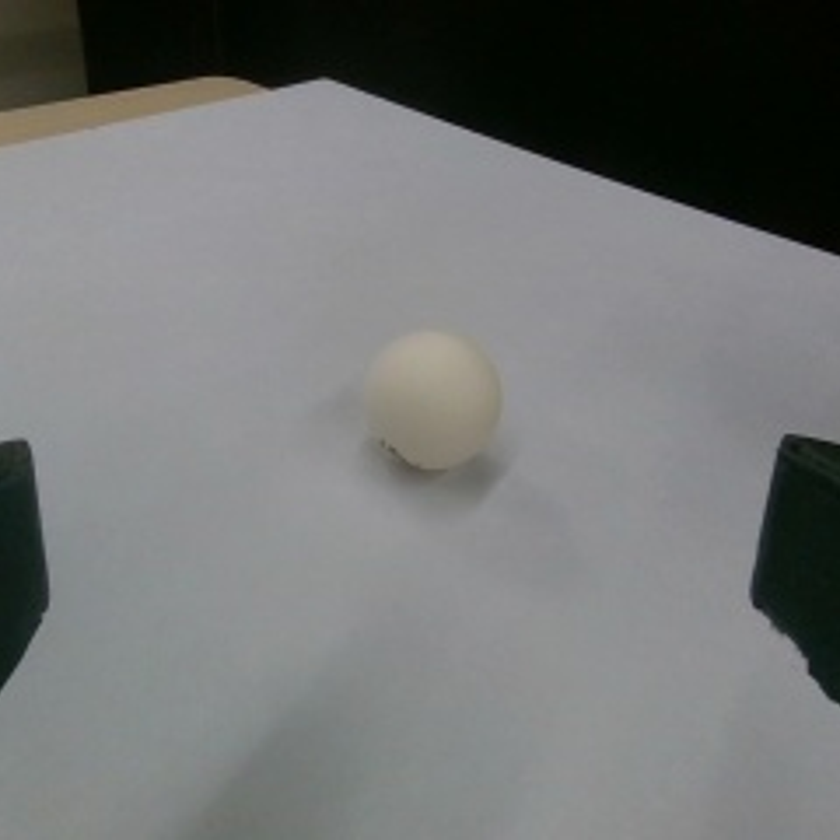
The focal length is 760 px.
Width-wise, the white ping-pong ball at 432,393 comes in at 4 centimeters.
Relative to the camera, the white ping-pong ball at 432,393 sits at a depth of 20 centimeters.
